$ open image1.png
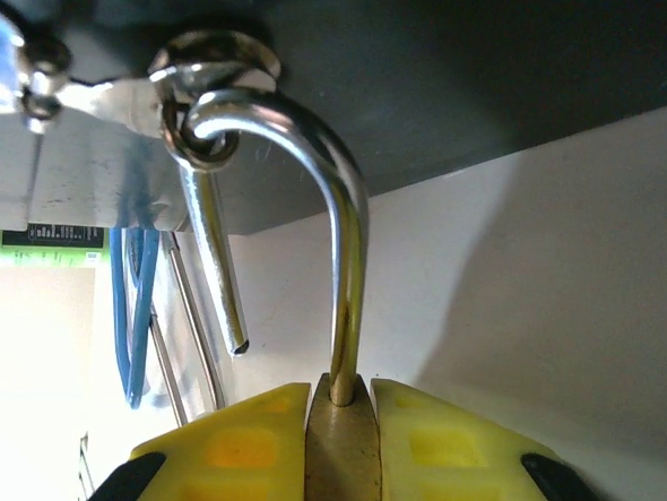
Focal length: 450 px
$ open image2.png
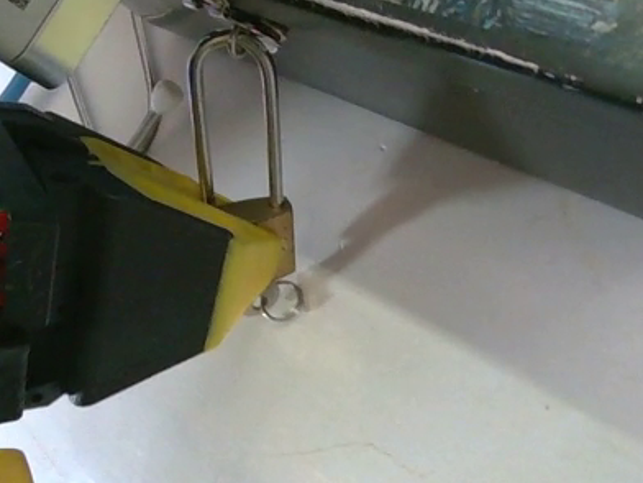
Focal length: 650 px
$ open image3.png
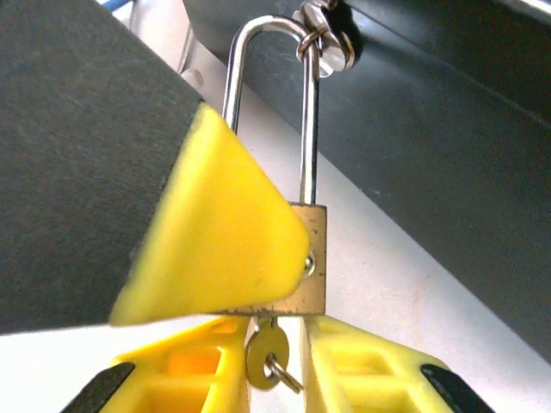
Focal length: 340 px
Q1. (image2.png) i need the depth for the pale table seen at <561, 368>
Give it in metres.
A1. 0.168

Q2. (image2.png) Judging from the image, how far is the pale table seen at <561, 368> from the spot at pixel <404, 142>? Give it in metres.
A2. 0.088

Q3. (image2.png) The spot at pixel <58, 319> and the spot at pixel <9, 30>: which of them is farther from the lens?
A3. spot at pixel <58, 319>

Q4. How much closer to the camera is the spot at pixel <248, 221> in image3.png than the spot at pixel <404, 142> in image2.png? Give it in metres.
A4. 0.152

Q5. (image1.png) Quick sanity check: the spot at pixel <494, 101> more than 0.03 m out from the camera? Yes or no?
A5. yes

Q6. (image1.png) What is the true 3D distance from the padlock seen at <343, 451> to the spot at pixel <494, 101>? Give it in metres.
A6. 0.057

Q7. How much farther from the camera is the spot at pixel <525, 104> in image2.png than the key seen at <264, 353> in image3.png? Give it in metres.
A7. 0.040

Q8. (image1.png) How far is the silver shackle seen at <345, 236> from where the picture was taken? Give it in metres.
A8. 0.060

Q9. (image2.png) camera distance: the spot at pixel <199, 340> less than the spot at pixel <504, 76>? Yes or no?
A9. no

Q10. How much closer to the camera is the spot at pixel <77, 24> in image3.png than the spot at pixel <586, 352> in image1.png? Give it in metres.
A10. 0.020

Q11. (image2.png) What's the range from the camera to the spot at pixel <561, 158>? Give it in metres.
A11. 0.147

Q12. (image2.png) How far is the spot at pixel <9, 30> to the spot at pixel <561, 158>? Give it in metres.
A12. 0.116

